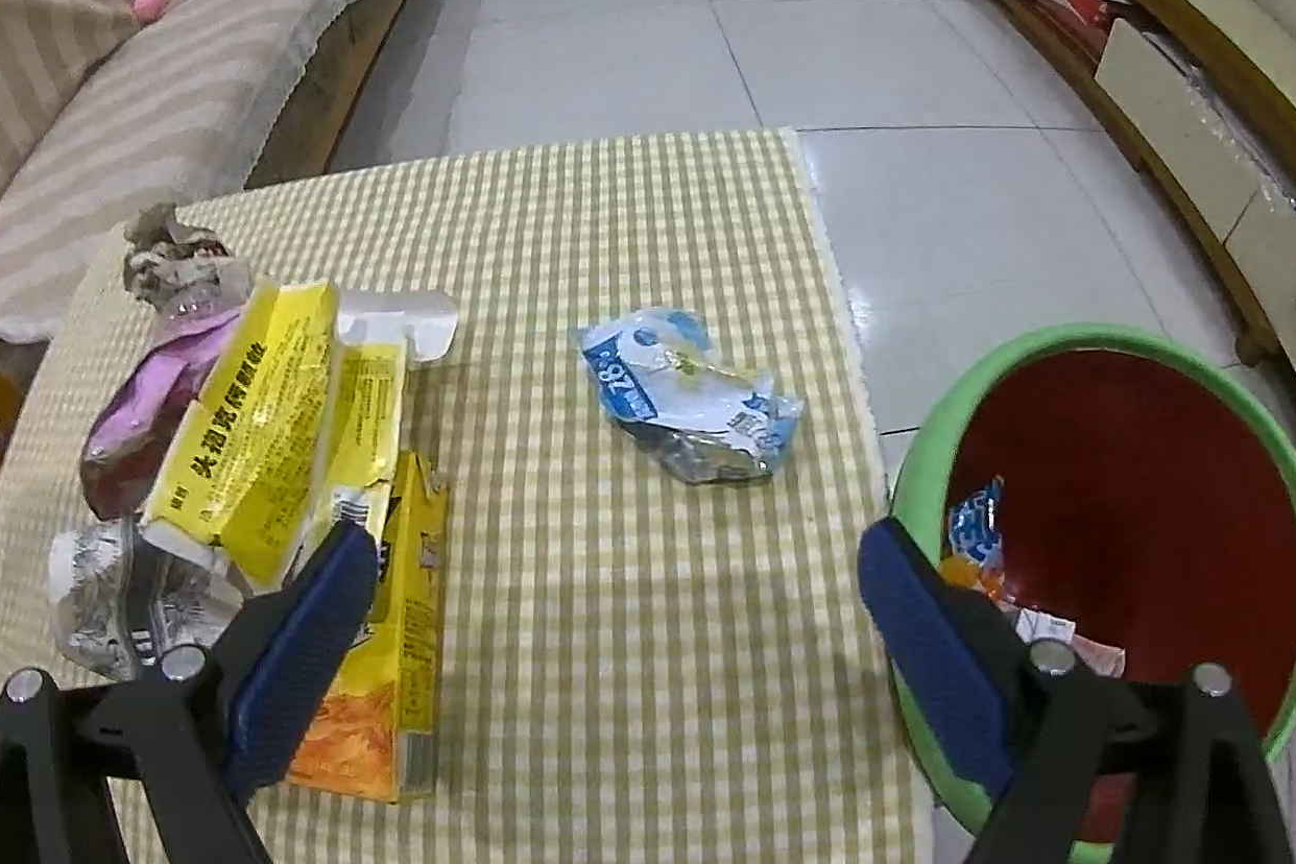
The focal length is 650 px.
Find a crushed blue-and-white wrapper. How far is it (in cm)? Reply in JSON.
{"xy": [713, 423], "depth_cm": 23.7}
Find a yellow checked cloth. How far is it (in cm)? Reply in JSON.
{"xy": [672, 828], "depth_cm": 17.9}
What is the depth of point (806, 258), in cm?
31.5
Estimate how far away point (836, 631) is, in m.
0.21
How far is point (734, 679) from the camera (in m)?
0.21
